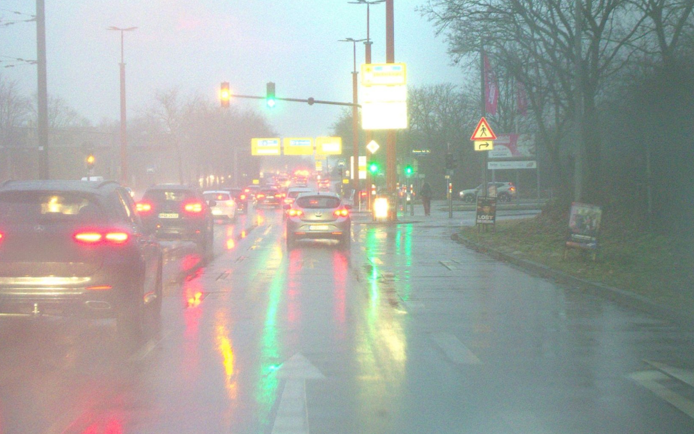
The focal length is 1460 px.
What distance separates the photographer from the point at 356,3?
6474 centimetres

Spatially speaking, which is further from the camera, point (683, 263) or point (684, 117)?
point (684, 117)

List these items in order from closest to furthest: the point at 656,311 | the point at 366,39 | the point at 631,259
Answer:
the point at 656,311, the point at 631,259, the point at 366,39

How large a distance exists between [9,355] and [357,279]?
51997mm

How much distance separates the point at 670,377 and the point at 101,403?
17.1 feet

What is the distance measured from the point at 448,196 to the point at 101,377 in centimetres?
5211

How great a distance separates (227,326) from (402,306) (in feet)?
170

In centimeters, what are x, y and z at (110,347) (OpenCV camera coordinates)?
(-222, 121, 1366)

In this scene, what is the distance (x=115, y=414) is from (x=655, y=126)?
78.7ft

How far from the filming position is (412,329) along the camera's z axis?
65.3 metres

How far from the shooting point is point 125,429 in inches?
536

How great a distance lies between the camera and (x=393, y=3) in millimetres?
64744

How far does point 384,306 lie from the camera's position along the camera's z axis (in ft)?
215

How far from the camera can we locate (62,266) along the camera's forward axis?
537 inches

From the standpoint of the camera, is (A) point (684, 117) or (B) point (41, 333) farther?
(A) point (684, 117)

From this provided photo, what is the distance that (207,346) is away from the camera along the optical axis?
546 inches

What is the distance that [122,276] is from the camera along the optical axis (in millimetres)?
13731

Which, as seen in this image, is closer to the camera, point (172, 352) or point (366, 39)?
point (172, 352)

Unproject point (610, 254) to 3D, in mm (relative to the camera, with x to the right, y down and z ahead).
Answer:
(5594, 798, 30888)

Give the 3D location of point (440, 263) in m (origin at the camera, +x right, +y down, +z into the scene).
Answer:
(4.20, 2.09, 65.22)

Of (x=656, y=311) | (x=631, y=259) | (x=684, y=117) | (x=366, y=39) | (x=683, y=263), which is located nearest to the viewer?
(x=656, y=311)

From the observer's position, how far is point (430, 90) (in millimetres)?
65077

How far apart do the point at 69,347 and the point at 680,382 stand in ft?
18.3
